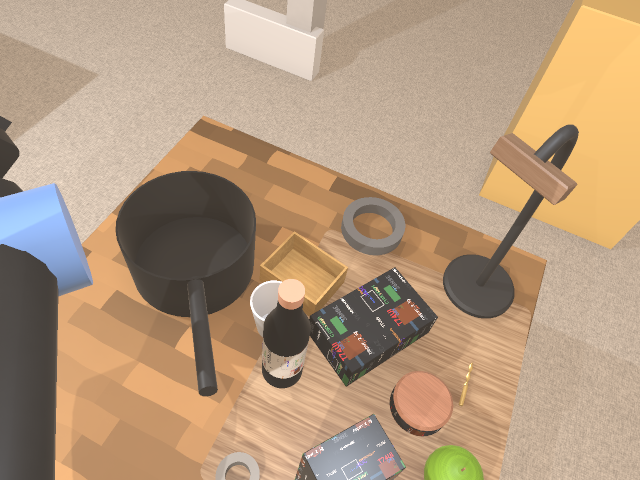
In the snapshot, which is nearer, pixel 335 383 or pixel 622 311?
pixel 335 383

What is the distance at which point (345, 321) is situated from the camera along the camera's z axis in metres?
0.769

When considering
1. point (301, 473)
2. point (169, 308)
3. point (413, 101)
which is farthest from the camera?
point (413, 101)

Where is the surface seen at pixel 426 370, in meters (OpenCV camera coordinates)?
(0.161, 0.197, 0.798)

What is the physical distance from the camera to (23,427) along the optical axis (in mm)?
307

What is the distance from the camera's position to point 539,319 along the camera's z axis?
176.4 centimetres

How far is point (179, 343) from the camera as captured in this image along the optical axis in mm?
783

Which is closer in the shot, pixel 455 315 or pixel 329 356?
pixel 329 356

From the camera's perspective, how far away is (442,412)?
2.385 ft

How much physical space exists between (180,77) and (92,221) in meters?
0.815

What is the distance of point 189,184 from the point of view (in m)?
0.847

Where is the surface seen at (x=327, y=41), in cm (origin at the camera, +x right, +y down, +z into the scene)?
(3.6, -95.6, 254.0)

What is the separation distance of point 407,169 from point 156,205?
1.410m

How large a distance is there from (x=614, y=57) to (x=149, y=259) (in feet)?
4.502

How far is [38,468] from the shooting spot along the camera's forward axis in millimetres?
299

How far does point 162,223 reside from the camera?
0.892 meters

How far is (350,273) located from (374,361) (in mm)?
177
